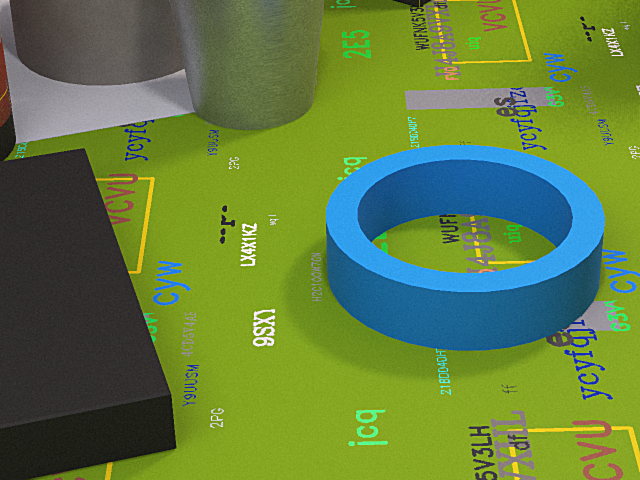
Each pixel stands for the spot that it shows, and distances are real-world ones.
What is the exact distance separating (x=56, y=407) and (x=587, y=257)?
0.185m

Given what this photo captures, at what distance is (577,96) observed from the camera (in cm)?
68.9

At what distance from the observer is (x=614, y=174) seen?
2.076 ft

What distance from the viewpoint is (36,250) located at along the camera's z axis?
0.554 m

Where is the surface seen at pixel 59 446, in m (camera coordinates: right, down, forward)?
(-0.079, 0.062, 0.484)

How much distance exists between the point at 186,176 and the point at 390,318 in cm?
13.6

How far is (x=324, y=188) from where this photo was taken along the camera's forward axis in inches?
24.77

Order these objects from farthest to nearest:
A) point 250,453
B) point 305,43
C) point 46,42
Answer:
point 46,42 → point 305,43 → point 250,453

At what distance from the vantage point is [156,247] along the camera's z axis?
23.47 inches

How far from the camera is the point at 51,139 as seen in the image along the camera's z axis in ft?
2.191

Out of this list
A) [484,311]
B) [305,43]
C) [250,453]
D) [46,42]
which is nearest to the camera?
[250,453]

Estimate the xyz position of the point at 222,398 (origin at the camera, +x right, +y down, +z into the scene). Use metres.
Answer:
(-0.032, 0.051, 0.519)

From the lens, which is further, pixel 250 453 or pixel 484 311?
pixel 484 311

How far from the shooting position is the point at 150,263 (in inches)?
23.12

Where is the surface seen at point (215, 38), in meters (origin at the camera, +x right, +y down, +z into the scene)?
(-0.042, -0.081, 0.644)

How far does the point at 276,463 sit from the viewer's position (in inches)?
19.36

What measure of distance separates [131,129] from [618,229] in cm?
20.9

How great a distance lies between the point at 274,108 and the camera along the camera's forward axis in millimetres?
666

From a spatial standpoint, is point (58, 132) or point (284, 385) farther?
point (58, 132)

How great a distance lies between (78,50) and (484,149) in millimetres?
199

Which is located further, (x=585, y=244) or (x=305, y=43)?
(x=305, y=43)

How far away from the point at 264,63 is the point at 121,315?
167mm

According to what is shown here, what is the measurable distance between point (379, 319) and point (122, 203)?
0.132 meters
